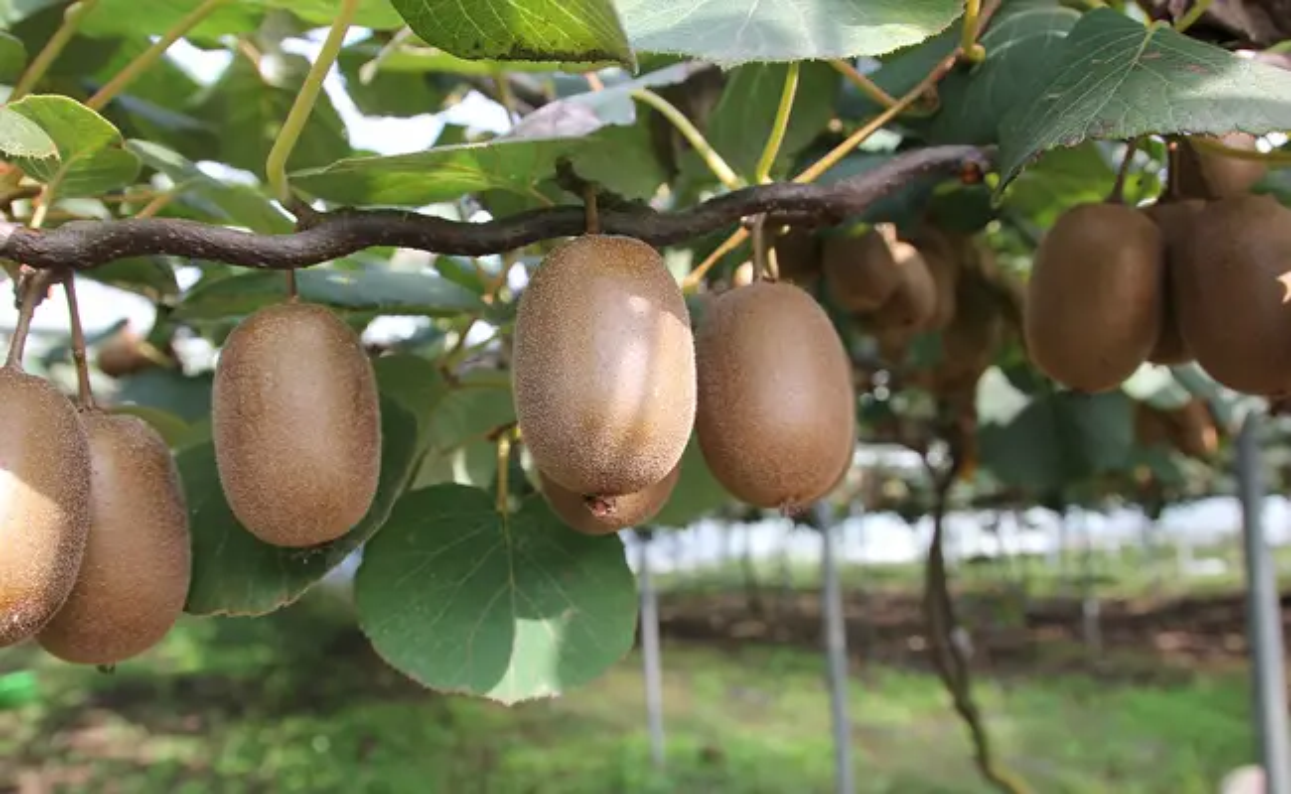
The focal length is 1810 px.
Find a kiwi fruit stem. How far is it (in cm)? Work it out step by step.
Position in the image: (78, 346)
Edges: (68, 274), (88, 409)
Span in pixels = sqrt((88 - 68)^2 + (409 - 274)^2) = 136 px
Physical span ≈ 3.8 cm
Distance from the camera = focal length * physical span / span in pixels = 1810 * 3.8 / 136 = 50.6 cm
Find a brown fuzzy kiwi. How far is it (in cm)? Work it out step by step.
Position in the image: (604, 366)
Edges: (600, 235), (608, 497)
Span in pixels = sqrt((608 - 600)^2 + (497 - 235)^2) = 262 px
Physical span ≈ 6.7 cm
Distance from the camera = focal length * physical span / span in pixels = 1810 * 6.7 / 262 = 46.3 cm
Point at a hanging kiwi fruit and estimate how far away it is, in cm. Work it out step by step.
Position in the image: (773, 396)
Edges: (755, 233), (789, 511)
Span in pixels = sqrt((789 - 755)^2 + (511 - 233)^2) = 280 px
Physical span ≈ 7.9 cm
Distance from the camera = focal length * physical span / span in pixels = 1810 * 7.9 / 280 = 51.1 cm
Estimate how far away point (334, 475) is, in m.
0.493
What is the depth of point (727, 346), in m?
0.516
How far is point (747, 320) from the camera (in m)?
0.519
